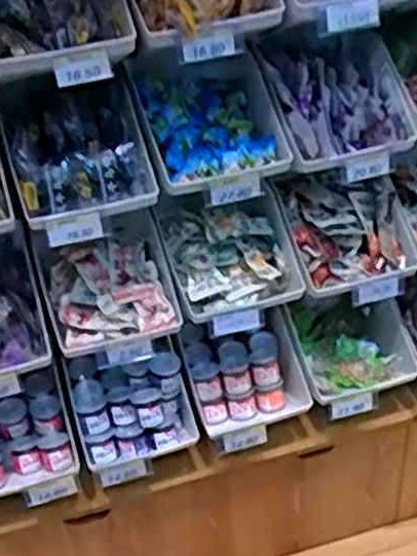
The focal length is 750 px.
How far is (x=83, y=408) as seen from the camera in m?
1.38

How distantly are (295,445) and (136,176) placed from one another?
65.2cm

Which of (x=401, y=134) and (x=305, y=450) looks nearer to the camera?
(x=401, y=134)

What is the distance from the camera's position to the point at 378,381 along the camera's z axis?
1.47m

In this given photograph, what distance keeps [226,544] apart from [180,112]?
0.92 m

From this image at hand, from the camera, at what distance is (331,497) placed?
1.65 metres

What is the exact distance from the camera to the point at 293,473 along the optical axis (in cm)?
154.4

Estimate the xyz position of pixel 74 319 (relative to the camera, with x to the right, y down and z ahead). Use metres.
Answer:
(-0.231, 0.072, 1.288)

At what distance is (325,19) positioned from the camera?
3.642 feet

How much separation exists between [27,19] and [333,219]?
605 mm

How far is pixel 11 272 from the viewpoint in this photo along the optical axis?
1326 millimetres

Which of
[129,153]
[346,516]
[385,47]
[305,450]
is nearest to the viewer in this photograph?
[129,153]

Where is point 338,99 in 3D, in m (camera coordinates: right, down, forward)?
(0.214, -0.292, 1.266)

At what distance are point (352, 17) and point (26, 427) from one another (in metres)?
0.90

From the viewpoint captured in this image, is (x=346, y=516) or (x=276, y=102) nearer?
(x=276, y=102)

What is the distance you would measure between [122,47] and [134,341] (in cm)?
47.0

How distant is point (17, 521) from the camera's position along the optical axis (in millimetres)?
1332

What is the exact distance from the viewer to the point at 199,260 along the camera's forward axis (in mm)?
1329

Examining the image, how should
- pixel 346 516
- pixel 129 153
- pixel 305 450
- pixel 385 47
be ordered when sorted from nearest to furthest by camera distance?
pixel 129 153, pixel 385 47, pixel 305 450, pixel 346 516

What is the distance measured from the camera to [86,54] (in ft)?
3.44

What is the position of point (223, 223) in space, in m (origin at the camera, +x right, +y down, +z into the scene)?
(0.026, -0.094, 1.344)

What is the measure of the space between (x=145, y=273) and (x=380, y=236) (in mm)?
433
